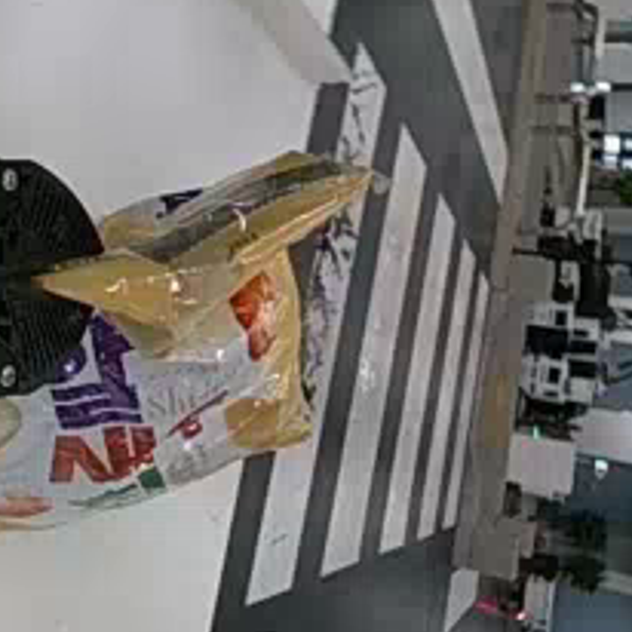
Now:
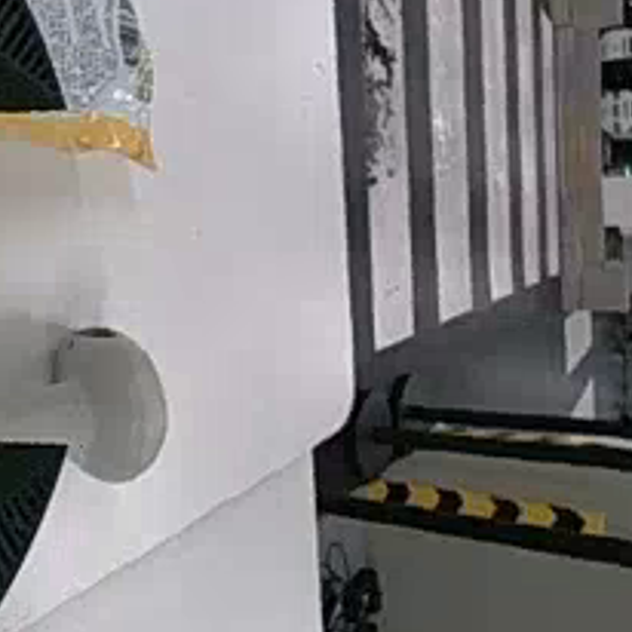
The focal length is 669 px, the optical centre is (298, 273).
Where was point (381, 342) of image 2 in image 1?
[254, 596]
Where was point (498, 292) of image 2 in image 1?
[388, 544]
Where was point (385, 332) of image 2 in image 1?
[260, 586]
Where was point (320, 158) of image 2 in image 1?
[193, 610]
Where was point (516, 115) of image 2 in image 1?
[441, 367]
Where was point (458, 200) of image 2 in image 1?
[367, 448]
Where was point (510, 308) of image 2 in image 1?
[398, 560]
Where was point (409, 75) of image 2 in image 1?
[346, 323]
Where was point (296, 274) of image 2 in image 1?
out of view
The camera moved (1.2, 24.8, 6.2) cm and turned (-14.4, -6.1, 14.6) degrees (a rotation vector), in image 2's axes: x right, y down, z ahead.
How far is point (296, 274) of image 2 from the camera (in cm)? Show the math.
Same point in image 1: out of view, so can't triangulate
Depth: about 53.4 cm
